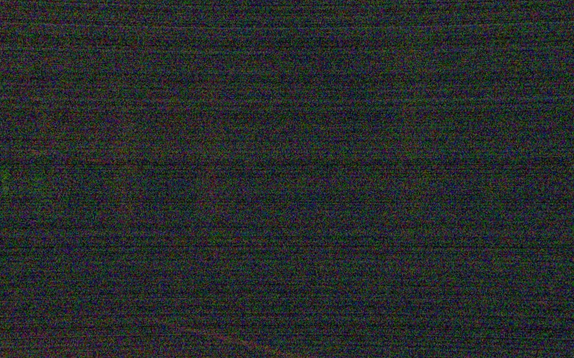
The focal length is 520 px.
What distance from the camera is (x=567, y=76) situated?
16.5 metres

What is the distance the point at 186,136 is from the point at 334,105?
28.4 ft

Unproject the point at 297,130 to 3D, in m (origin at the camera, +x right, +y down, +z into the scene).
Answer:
(0.52, -2.37, 26.66)

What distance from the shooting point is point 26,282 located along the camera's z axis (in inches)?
402

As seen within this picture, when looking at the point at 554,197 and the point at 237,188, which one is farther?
the point at 237,188

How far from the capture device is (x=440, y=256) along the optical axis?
849cm

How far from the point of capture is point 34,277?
1096 centimetres

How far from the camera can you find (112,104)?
63.4ft

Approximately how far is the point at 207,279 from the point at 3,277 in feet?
15.2

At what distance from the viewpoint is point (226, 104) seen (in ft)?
49.2

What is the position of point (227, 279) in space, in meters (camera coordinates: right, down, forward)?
(-1.21, 1.96, 10.38)

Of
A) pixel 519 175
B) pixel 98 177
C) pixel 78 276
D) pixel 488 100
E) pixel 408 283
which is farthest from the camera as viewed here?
pixel 98 177

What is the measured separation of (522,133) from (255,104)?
1499 centimetres

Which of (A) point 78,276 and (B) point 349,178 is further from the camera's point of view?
(B) point 349,178

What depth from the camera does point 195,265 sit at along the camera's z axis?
13.0 m

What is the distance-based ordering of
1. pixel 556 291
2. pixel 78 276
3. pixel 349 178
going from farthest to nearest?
pixel 349 178 > pixel 78 276 > pixel 556 291

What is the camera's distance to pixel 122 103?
59.6ft

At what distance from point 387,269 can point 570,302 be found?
3.76m

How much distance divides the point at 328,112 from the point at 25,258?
13.1m

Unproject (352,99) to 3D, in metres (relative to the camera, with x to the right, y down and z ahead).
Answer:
(2.79, -3.29, 22.35)

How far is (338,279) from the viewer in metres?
10.1

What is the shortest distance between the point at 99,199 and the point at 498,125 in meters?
42.1

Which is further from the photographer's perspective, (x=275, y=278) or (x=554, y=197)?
(x=554, y=197)
